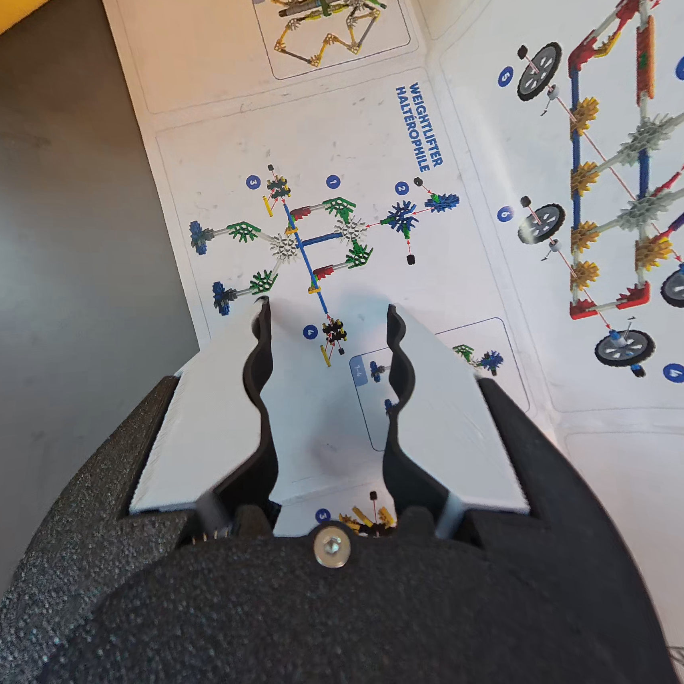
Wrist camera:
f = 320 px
From where this photo was taken, how far away is the point at (546, 349), in centimeters? Just the number.
Answer: 16
From where this photo was taken, how far away is the point at (542, 20), in centimeters? Just the number.
Answer: 15
From where this photo was taken, how far away is the point at (63, 417), in centimeters? Just the number.
Answer: 15
From where this photo was taken, how far away is the point at (564, 117), in centimeters? Just the number.
Answer: 15
From where this photo was taken, how far away is the point at (37, 228), in centimeters? Just the number.
Answer: 15
From where this photo was taken, how far away is the point at (578, 401), in centimeters? Just the number.
Answer: 15
Judge whether the point at (605, 421) lies more than 31 cm away from the camera.
Answer: no
